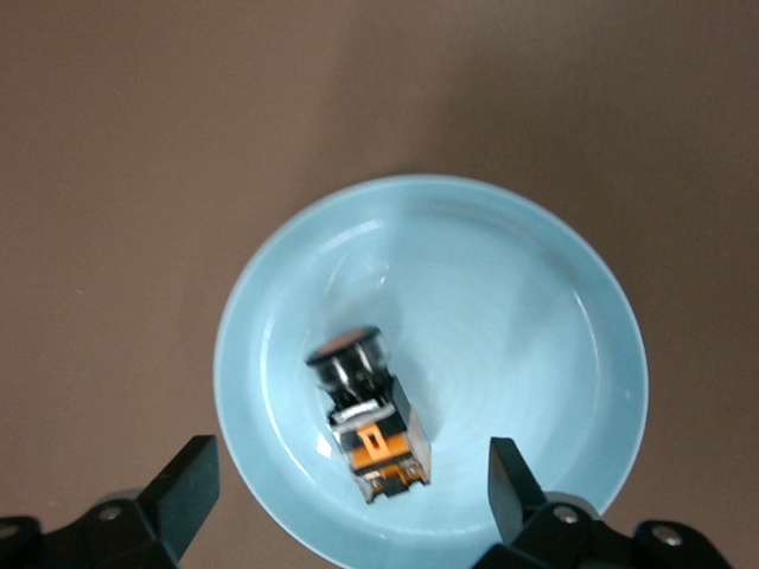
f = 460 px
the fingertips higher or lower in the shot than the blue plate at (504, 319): lower
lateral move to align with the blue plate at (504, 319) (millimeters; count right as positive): 64
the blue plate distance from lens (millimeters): 202
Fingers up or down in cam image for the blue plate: up
